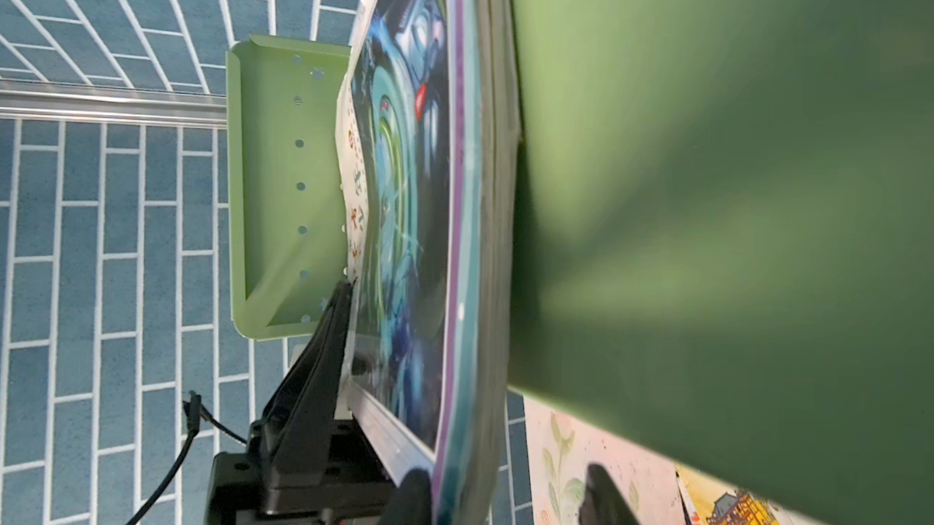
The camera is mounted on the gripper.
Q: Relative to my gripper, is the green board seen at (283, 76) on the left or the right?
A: To line up with the green board seen at (283, 76), the gripper must shift left.
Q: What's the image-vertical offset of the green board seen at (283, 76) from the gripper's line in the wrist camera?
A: In tool coordinates, the vertical delta from the gripper's pointing axis to the green board seen at (283, 76) is 2.5 centimeters up.
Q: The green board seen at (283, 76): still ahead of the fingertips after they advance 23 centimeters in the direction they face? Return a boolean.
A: True
